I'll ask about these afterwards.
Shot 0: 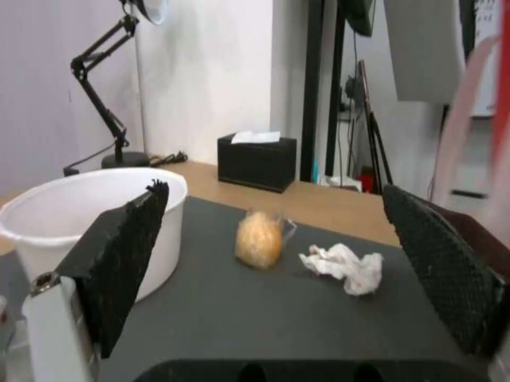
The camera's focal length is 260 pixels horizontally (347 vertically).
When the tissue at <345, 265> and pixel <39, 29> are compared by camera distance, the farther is pixel <39, 29>.
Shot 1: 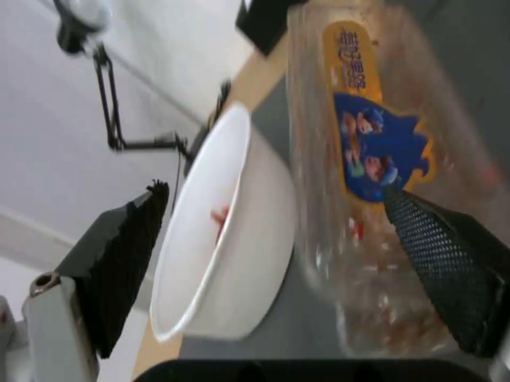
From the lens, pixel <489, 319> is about 7 centimetres away.
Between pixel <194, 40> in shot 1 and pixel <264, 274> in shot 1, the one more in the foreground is pixel <264, 274> in shot 1.
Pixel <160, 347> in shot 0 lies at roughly 29 centimetres from the camera.
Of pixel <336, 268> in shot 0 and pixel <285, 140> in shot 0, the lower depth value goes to pixel <336, 268> in shot 0.
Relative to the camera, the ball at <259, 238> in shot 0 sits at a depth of 40 centimetres.
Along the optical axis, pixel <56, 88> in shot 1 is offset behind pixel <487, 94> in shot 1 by 64 centimetres.
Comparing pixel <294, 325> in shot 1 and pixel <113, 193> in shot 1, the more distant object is pixel <113, 193> in shot 1.
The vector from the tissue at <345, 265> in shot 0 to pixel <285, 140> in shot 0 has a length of 40 centimetres.
